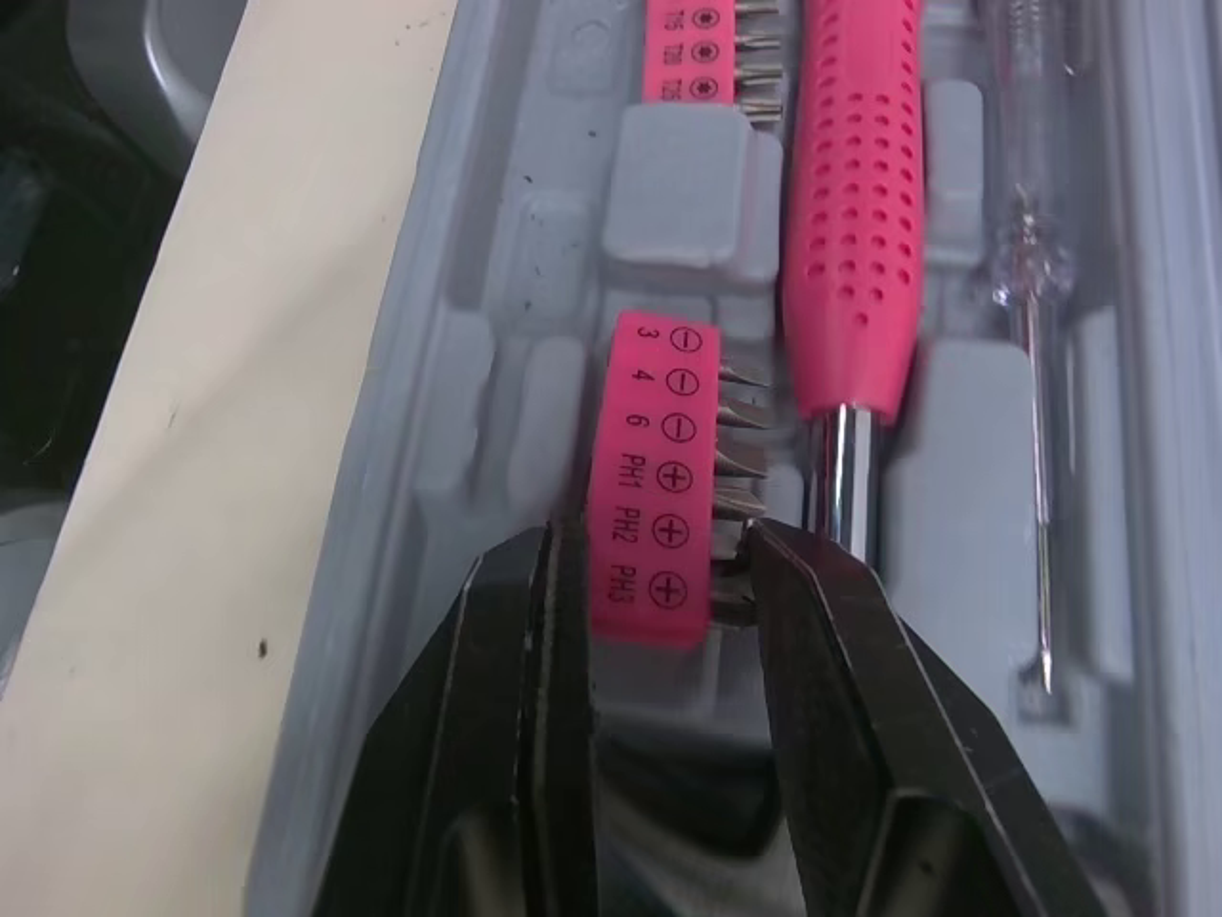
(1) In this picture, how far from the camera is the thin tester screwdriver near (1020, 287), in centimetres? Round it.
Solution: Around 12 cm.
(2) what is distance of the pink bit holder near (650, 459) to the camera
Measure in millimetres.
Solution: Around 101 mm.
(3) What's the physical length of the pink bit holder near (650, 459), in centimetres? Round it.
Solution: around 5 cm
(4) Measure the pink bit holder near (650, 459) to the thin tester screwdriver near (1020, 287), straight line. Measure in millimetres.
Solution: Just about 71 mm.
